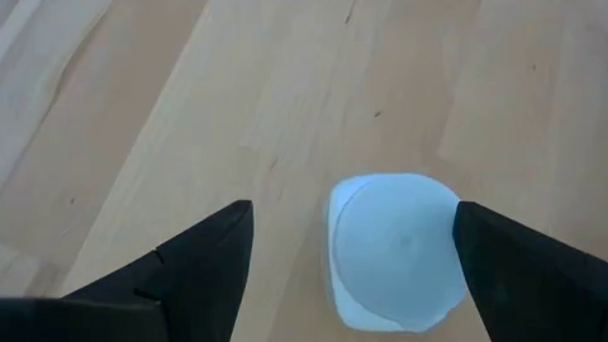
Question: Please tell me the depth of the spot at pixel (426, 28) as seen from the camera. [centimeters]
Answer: 21.7 cm

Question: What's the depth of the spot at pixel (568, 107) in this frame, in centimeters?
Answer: 20.6 cm

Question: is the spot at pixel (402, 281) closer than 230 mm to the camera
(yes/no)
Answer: yes

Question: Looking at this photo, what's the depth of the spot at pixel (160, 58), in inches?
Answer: 8.4 in

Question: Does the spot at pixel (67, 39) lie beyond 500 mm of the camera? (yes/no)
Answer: no

